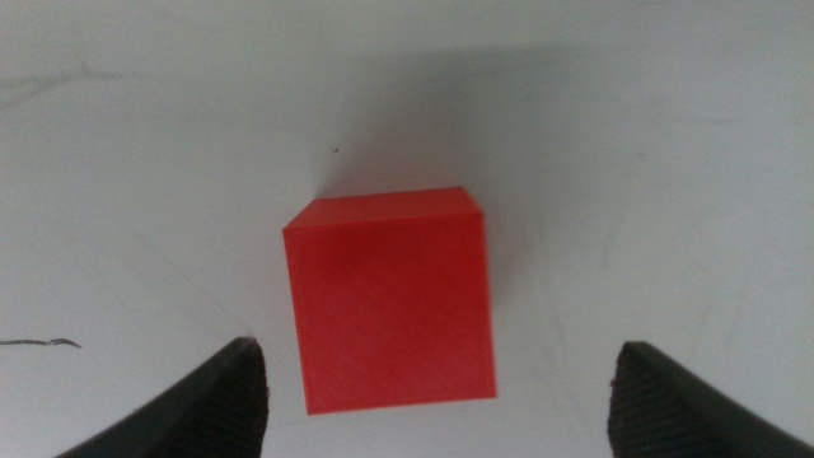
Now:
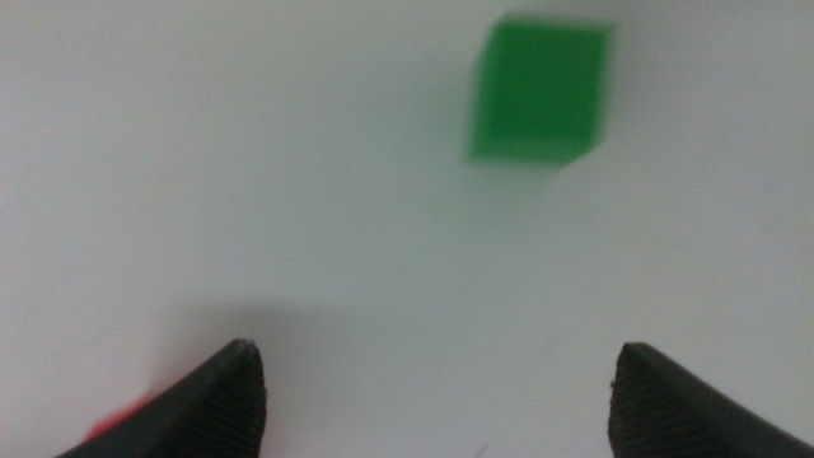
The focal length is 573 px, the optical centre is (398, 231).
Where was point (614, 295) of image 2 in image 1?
out of view
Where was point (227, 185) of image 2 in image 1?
out of view
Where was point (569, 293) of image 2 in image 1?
out of view
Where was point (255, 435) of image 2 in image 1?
on the gripper
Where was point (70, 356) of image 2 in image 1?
out of view
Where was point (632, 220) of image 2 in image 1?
out of view
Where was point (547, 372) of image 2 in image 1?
out of view
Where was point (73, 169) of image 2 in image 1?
out of view
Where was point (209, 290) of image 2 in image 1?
out of view
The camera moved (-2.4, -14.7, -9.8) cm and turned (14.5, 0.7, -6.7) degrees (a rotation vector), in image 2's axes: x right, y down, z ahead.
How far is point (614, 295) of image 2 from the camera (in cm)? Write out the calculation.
Same point in image 1: out of view, so can't triangulate
Depth: about 29.3 cm
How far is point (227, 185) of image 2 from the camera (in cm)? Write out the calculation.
Same point in image 1: out of view, so can't triangulate
Depth: about 29.1 cm
